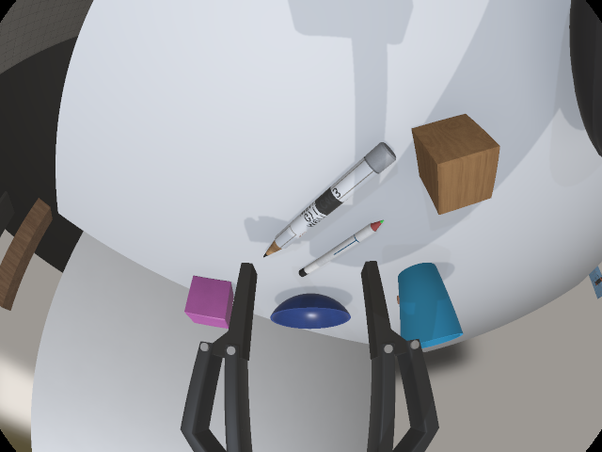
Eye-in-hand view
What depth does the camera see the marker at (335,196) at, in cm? 12.9 centimetres or so.
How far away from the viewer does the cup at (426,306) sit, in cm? Depth: 18.1 centimetres.
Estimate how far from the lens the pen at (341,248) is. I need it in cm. Estimated at 18.0 centimetres.
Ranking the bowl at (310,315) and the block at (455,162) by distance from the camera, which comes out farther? The bowl is further.
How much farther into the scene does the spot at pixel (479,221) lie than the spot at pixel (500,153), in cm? 5.5 centimetres.
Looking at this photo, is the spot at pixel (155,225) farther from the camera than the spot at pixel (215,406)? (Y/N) N.
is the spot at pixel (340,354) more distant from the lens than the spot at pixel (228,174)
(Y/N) Y.
